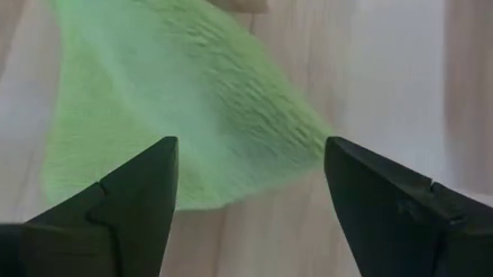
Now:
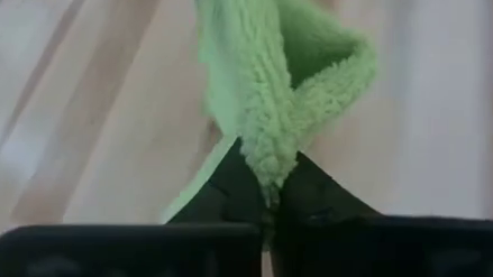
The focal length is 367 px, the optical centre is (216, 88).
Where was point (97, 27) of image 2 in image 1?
out of view
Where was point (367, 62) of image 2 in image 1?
moved
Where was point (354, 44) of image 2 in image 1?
moved
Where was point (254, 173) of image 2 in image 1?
on the gripper
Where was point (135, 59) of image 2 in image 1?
out of view
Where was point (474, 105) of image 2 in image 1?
out of view
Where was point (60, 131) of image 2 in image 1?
out of view
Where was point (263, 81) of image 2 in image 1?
moved
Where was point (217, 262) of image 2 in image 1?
on the gripper
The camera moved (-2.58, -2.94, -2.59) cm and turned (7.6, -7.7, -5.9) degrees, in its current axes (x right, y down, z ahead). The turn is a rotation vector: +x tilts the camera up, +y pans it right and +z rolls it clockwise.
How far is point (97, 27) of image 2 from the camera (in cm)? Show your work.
Match in image 1: out of view, so can't triangulate
Estimated depth ≈ 34.7 cm
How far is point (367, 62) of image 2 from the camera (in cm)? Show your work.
Match in image 1: it moved, so can't triangulate
Estimated depth ≈ 12.3 cm
